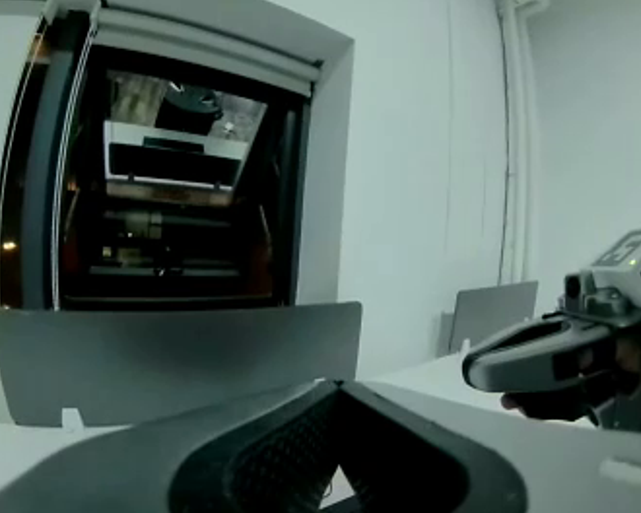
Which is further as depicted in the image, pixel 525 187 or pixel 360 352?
pixel 525 187

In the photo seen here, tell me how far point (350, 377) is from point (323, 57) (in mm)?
1010

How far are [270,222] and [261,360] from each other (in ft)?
1.889

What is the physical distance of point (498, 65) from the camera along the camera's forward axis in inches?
50.34

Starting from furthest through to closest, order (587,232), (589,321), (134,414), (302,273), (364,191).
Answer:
(587,232)
(302,273)
(364,191)
(134,414)
(589,321)

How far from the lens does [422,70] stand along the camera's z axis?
943 millimetres

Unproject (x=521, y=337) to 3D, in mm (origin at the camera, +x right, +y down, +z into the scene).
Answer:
(168, 70, 213)

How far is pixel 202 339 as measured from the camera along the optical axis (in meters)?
0.572

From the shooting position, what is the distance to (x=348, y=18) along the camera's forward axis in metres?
0.746

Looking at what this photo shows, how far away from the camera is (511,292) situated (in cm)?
118.8

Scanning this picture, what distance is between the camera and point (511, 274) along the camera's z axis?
1384mm

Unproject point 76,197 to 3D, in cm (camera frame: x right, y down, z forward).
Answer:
(-77.5, -17.8, 78.4)

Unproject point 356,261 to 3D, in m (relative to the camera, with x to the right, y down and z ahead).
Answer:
(0.103, 0.014, 0.840)

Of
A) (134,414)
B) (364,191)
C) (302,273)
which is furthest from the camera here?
(302,273)

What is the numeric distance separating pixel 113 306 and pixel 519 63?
222.1 cm

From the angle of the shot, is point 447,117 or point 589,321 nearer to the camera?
point 589,321

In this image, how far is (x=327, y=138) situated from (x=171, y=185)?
543 millimetres

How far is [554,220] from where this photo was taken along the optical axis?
135.6cm

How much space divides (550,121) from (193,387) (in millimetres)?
2070

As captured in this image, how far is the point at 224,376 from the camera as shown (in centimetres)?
60.4

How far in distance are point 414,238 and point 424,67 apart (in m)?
0.661

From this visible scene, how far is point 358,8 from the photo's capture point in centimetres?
76.4

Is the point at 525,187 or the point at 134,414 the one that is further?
the point at 525,187
